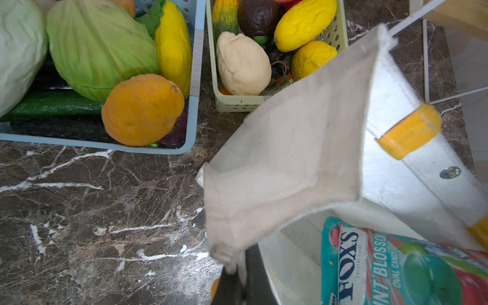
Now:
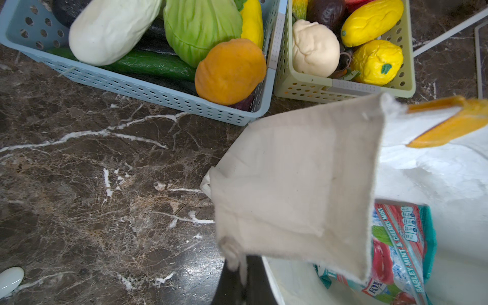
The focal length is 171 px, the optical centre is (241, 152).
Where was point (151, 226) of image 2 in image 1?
[97, 273]
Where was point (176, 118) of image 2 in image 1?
[108, 154]
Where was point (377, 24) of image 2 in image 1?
[307, 27]
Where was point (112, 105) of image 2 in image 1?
[28, 152]
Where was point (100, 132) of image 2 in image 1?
[18, 185]
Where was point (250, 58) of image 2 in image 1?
[153, 99]
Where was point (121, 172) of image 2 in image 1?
[52, 225]
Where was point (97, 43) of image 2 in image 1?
out of view
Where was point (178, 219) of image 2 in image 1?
[126, 261]
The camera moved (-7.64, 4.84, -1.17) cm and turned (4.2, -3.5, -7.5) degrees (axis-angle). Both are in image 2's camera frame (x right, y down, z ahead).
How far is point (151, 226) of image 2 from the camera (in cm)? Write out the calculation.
Match in image 1: (97, 273)
Lens distortion: small, but non-square pixels can throw off triangulation
Depth by eye ≈ 25.3 cm
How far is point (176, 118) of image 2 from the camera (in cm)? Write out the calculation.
Match in image 1: (108, 154)
Lens distortion: small
Without the rotation = (108, 154) rotated by (-4.2, 3.5, 7.5) degrees = (124, 150)
Parallax in x = 124 - 176 = -52 px
Pixels from centre = 124 - 241 = -117 px
Depth = (focal length * move right - pixels from centre * move ahead) / parallax = (171 * (-7.64) - (-117) * (-1.17)) / (-52) = (-1306.44 - 136.89) / (-52) = -1443.33 / (-52) = 27.8 cm
